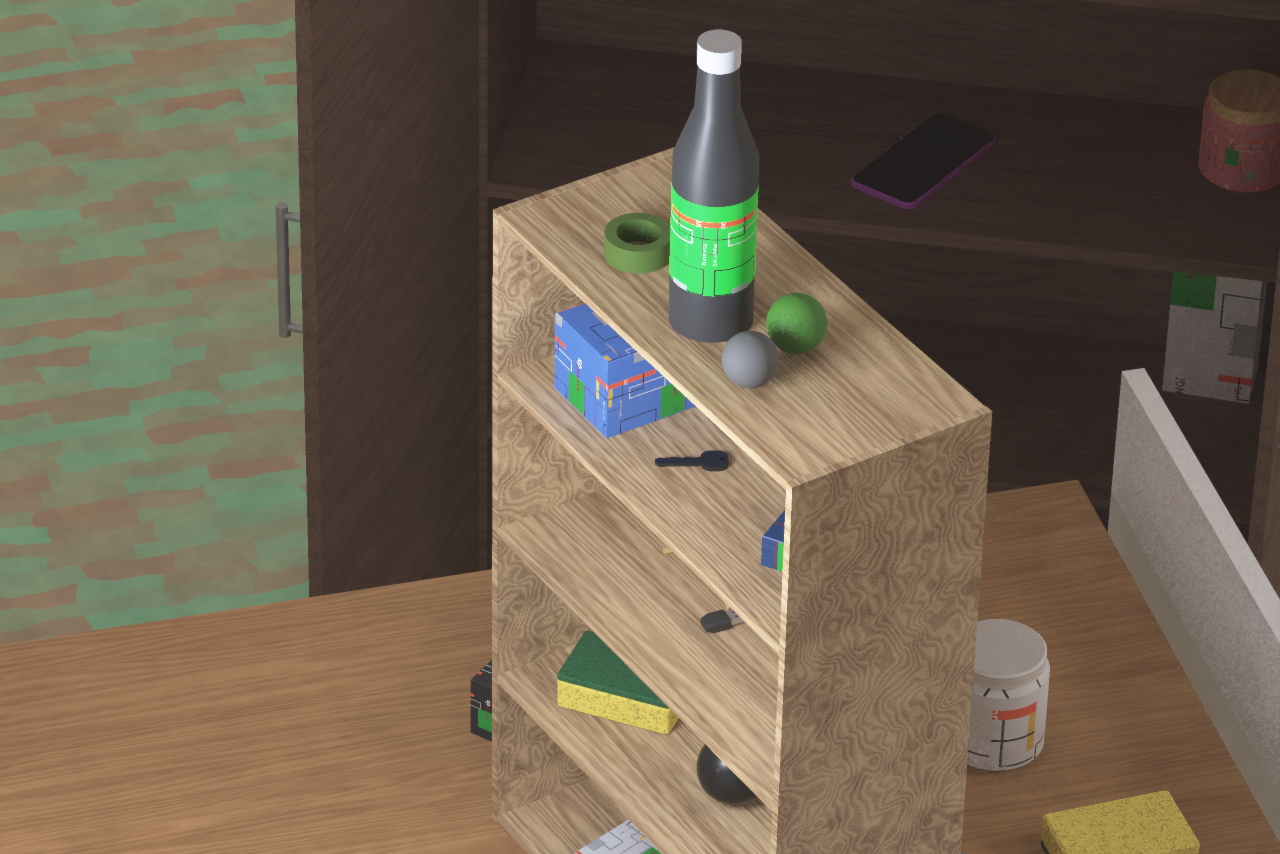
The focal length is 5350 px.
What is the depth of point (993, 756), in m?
4.27
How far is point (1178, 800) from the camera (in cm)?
425.9
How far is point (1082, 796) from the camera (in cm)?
426.1
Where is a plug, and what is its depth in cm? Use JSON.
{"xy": [720, 620], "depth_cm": 394.7}
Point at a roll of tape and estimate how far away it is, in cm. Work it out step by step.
Pixel: (633, 253)
Opposite edges: (604, 243), (669, 243)
Size in pixels = 669 - 604 = 65 px
True size ~ 4.6 cm
Distance from the camera = focal length * true size / size in pixels = 5350 * 4.6 / 65 = 378.6 cm
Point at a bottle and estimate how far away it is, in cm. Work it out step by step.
Pixel: (714, 202)
Opposite edges: (672, 185), (757, 187)
Size in pixels = sqrt((757 - 672)**2 + (187 - 185)**2) = 85 px
True size ~ 5.9 cm
Distance from the camera = focal length * true size / size in pixels = 5350 * 5.9 / 85 = 371.4 cm
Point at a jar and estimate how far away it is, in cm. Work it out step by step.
Pixel: (1007, 696)
Opposite edges: (1004, 770), (1015, 621)
Size in pixels = sqrt((1015 - 1004)**2 + (770 - 621)**2) = 149 px
True size ~ 12.0 cm
Distance from the camera = focal length * true size / size in pixels = 5350 * 12.0 / 149 = 430.9 cm
